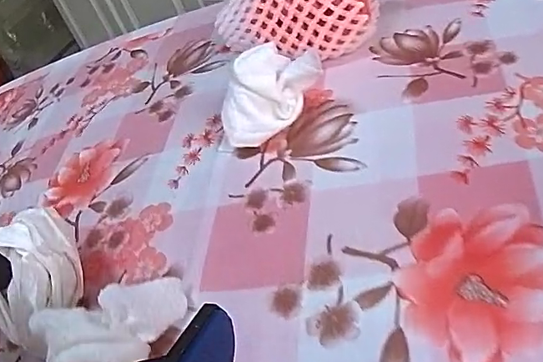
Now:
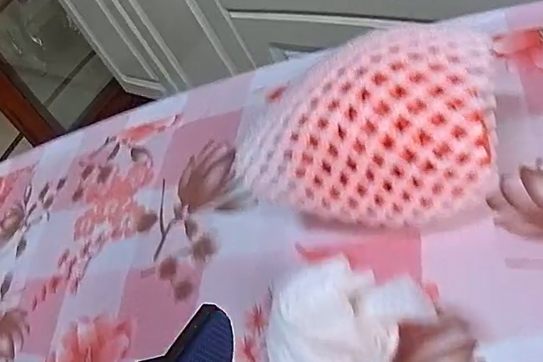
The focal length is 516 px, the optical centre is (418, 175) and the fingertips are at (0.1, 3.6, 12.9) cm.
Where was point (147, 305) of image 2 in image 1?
[137, 129]
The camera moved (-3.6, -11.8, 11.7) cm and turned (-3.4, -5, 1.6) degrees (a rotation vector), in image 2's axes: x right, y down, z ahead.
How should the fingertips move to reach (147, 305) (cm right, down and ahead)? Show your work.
Match in image 1: (137, 129)
Lens distortion: too large to triangulate
Depth ≈ 23.8 cm
Right of the camera ≈ -14.3 cm
Down from the camera ≈ 6.8 cm
Offset = (right, down, depth) - fingertips = (-14.3, 6.8, 23.8) - (0.1, 3.6, 12.9) = (-14.4, 3.2, 10.9) cm
If I closed now, would that point be between the fingertips? no
